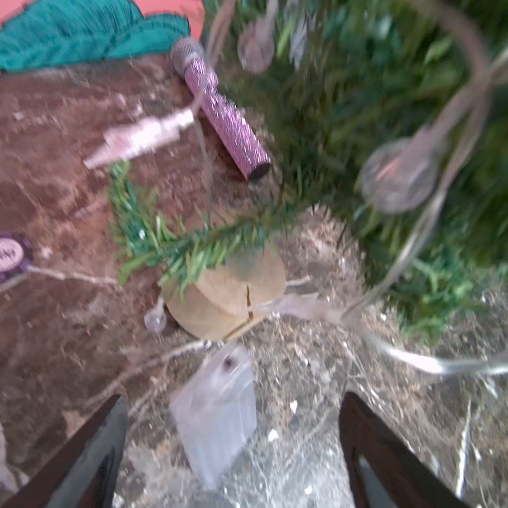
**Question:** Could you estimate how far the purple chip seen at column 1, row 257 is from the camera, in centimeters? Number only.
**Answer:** 22.3

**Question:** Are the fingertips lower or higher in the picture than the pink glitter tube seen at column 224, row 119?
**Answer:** lower

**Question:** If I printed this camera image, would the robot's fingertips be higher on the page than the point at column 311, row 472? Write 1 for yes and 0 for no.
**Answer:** 1

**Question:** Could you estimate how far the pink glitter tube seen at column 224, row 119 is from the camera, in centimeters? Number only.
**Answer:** 36.6

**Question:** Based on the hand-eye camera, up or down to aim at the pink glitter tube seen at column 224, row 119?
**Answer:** up

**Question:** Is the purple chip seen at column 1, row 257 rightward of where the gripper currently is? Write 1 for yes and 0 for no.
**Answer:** 0

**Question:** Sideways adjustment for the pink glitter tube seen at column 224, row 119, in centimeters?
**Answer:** left by 0.9

